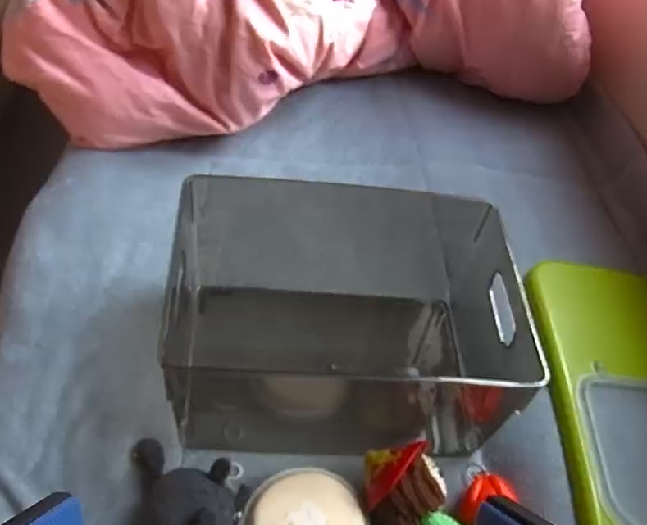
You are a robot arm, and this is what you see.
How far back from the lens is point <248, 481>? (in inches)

It's roughly 19.9 in from the lens.

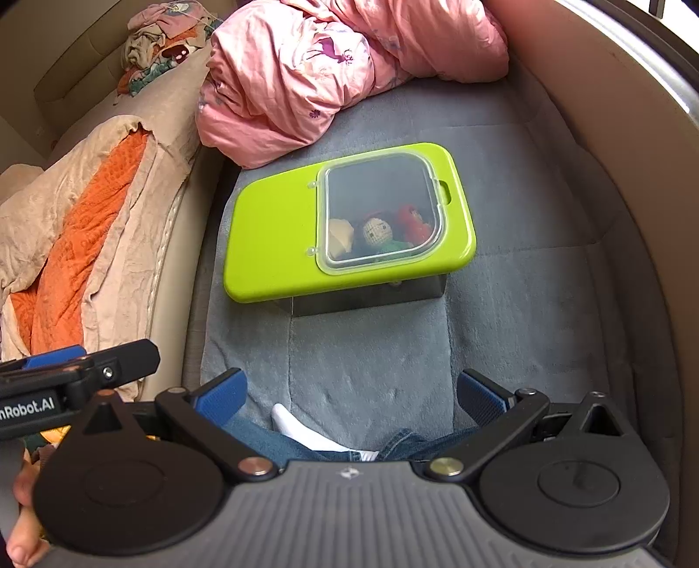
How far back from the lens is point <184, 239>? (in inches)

It's roughly 40.2 in from the lens.

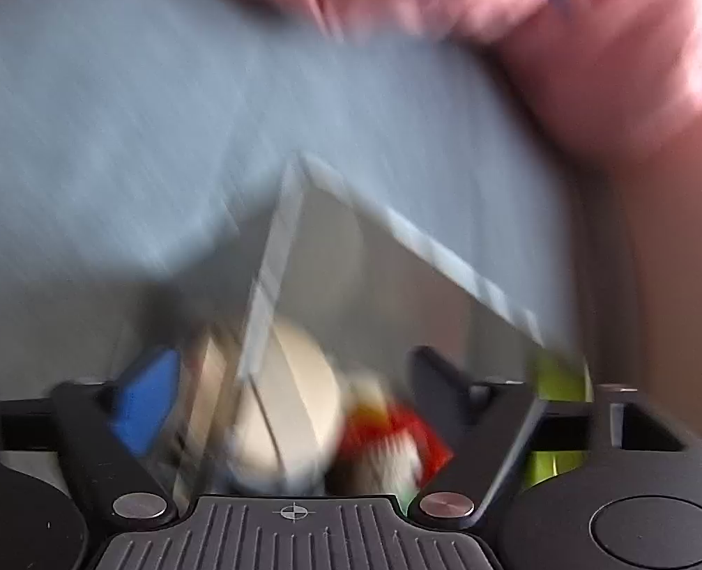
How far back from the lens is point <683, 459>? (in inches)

It's roughly 2.7 in from the lens.

